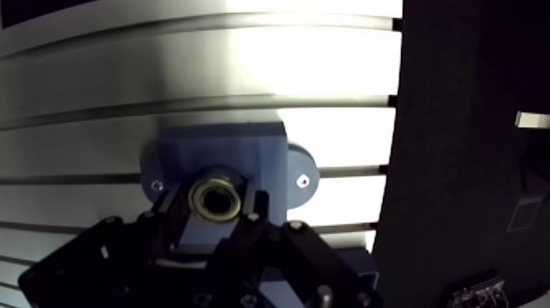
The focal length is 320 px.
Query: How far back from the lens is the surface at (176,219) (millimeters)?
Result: That's 148mm.
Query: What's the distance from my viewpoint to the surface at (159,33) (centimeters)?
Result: The depth is 16.8cm.
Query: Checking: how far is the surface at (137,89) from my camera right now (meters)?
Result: It's roughly 0.179m from the lens.
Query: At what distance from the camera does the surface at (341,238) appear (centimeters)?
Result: Roughly 23.8cm.
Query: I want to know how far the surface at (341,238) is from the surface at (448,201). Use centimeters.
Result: The distance is about 143.1cm.
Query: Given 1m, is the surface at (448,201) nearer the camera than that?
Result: no
